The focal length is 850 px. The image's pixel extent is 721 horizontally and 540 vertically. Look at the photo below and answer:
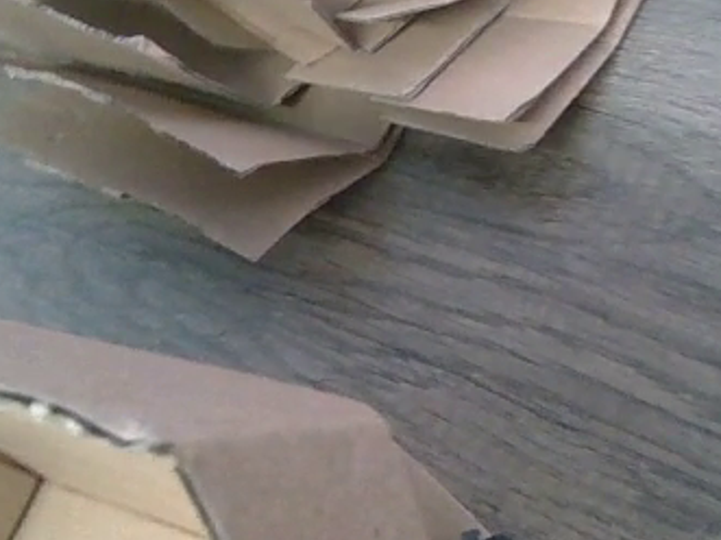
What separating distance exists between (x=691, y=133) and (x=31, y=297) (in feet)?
0.829

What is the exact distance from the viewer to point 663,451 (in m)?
0.216

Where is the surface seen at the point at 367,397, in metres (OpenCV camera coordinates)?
(0.002, 0.039, 0.260)

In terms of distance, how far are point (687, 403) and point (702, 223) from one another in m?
0.054

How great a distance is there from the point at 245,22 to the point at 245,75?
0.024 meters

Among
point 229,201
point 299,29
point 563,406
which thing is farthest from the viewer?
point 299,29

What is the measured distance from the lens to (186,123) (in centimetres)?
28.2

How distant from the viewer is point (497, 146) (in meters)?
0.255

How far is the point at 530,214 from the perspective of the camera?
0.868 ft

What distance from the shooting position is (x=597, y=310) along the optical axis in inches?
9.49

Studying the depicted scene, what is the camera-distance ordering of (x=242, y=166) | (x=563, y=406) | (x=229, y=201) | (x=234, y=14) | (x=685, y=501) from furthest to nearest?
(x=234, y=14), (x=229, y=201), (x=242, y=166), (x=563, y=406), (x=685, y=501)

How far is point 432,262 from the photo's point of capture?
27.2cm

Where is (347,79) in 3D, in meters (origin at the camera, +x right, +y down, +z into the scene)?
(-0.004, -0.064, 0.289)

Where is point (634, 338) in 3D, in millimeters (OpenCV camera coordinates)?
(77, 19, 233)

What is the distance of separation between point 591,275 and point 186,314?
5.62 inches

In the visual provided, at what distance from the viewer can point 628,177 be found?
0.839 feet

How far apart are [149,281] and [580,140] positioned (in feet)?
0.537

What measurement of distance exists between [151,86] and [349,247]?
0.309 ft

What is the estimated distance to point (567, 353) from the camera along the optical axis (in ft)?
0.785

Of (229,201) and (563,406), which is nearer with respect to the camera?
(563,406)

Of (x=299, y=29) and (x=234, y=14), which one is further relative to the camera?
(x=234, y=14)

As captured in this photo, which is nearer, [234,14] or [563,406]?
[563,406]

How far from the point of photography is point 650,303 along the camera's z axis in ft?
0.772
